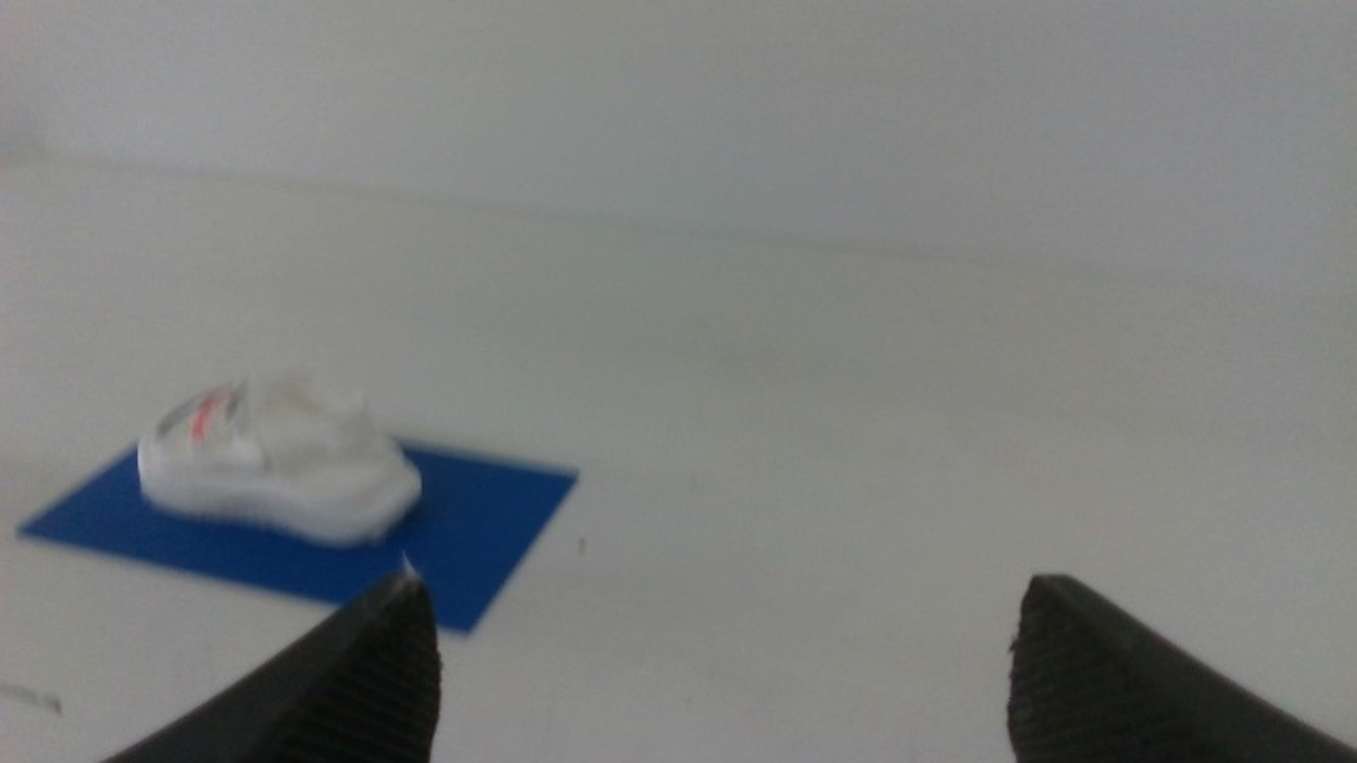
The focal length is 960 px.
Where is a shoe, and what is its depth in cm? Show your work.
Position in the image: (278, 454)
Edge pixels: (154, 427), (420, 481)
Size in the image = √((420 - 154)² + (481 - 427)²) = 271 px
Actual size ≈ 10.8 cm
Distance from the camera = focal length × actual size / size in the image = 960 × 10.8 / 271 = 38.3 cm
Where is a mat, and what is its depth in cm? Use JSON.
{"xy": [499, 509], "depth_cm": 39.4}
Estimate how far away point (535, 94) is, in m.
0.654
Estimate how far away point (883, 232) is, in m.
0.639
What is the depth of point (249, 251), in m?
0.628
